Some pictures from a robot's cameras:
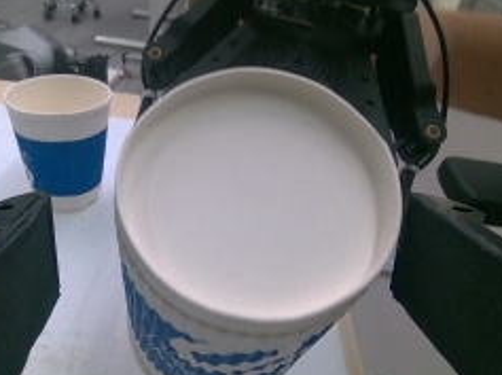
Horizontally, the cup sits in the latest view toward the left.
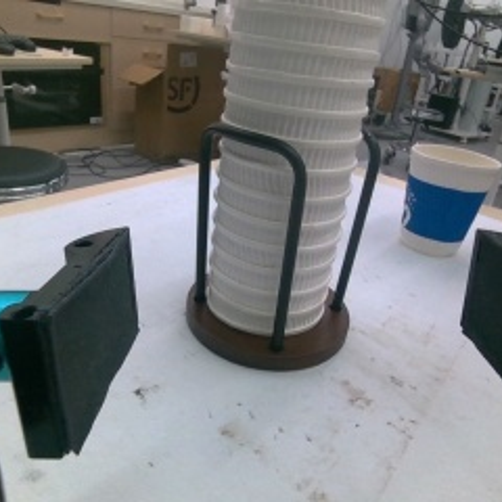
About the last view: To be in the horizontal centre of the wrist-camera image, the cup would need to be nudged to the left.
